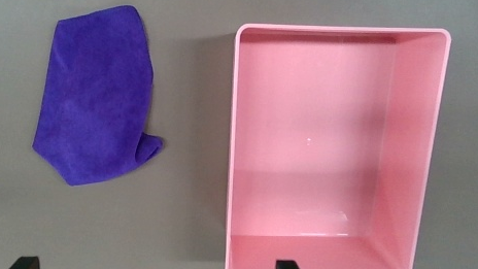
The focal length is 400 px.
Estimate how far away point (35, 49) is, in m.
0.545
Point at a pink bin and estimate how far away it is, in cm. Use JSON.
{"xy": [335, 107], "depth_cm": 56.1}
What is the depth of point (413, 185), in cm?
50.2
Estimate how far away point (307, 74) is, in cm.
55.1
